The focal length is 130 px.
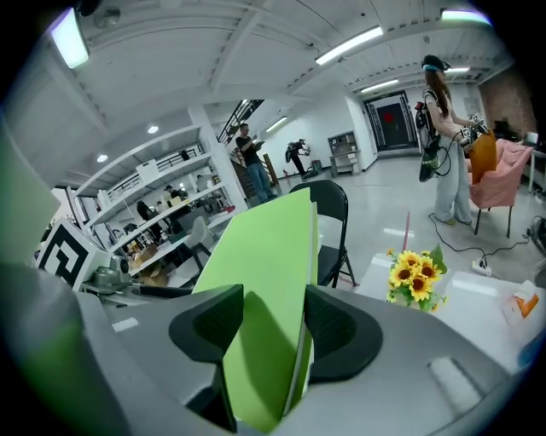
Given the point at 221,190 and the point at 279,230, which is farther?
the point at 221,190

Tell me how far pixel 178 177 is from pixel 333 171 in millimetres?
4088

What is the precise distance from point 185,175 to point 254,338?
2.265 meters

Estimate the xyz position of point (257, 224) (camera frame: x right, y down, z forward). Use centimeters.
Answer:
(-1.8, 0.3, 14.4)

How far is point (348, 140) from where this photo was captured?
309.2cm

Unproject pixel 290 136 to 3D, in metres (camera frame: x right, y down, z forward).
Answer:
(0.668, -3.338, 4.472)

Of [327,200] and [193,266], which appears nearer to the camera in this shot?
[327,200]

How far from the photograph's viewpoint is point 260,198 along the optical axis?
9.337ft

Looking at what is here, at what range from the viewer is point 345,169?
358.5 cm

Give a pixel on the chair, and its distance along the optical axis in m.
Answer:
[331, 197], 0.599 m

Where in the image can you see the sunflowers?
(415, 277)

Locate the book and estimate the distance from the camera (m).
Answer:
[264,255], 0.117 m

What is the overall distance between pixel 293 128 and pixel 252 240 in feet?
17.873

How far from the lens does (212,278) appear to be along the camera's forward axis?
12.8 centimetres

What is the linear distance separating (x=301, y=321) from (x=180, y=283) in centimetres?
193.6

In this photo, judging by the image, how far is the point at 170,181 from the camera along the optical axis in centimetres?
159.6

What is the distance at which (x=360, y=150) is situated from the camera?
3.017 metres

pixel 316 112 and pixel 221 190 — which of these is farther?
pixel 316 112

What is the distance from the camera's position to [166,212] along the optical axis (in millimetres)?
1202

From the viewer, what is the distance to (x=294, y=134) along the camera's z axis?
14.145ft
